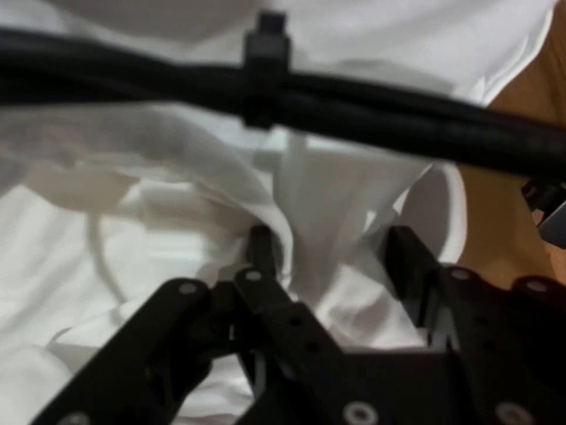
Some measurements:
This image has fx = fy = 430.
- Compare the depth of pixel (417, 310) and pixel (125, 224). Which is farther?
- Pixel (125, 224).
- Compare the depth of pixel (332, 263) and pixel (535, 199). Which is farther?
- Pixel (535, 199).
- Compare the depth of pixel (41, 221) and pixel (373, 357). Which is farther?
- Pixel (41, 221).
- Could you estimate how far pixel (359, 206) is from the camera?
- Approx. 6.3 in.
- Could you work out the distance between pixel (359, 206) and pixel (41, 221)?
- Approx. 4.7 in.
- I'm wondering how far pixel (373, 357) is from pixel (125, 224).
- Approx. 4.4 in.
